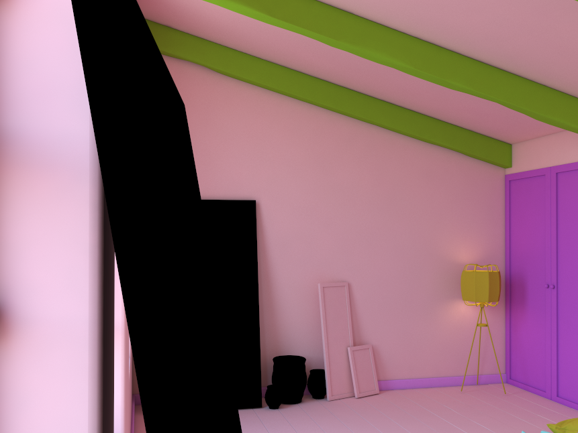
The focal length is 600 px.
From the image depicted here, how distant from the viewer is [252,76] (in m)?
6.58

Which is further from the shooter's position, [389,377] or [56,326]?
[389,377]

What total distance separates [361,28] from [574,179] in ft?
9.67

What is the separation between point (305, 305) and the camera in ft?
22.2

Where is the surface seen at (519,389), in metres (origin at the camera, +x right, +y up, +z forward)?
(2.71, -2.04, 7.00)

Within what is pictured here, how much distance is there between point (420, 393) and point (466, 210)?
2253mm

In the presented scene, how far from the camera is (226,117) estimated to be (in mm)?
6624

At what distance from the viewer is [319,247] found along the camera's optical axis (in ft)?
22.4

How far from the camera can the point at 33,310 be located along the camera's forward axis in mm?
1042

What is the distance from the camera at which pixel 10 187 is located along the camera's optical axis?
1041 millimetres

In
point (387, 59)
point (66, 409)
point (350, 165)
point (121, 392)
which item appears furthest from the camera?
point (350, 165)

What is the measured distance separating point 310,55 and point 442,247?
280cm

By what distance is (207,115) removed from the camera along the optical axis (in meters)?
6.57

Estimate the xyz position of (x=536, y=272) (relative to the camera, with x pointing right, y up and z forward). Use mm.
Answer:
(2835, -645, 6871)

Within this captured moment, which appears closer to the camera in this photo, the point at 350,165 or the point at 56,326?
the point at 56,326

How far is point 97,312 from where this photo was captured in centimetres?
107

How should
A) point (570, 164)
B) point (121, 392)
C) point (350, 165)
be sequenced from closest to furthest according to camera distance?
point (121, 392) < point (570, 164) < point (350, 165)

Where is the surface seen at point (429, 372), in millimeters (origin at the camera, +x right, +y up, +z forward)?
(1688, -1869, 7106)

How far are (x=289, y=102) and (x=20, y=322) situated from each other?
5.98m

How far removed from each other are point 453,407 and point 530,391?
125 centimetres

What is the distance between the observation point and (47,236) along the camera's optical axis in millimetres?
1054

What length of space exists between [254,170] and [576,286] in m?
3.64
